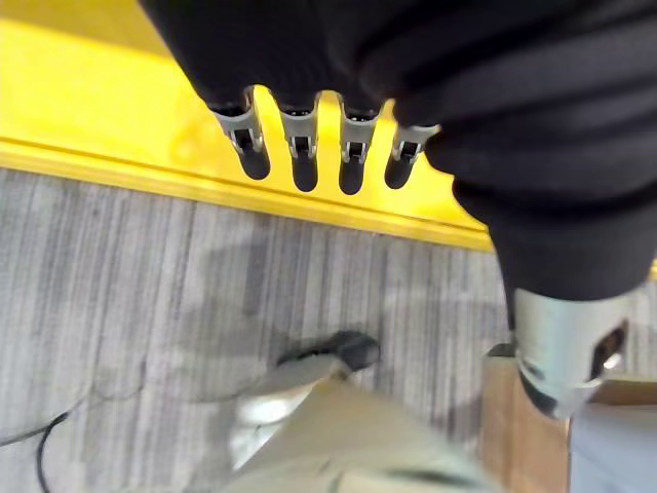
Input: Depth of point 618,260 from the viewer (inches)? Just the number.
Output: 2.5
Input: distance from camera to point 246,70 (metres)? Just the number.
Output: 0.079
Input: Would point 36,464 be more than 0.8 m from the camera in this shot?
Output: No.
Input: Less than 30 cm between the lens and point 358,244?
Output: No.
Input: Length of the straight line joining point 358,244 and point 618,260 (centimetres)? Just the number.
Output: 54.2
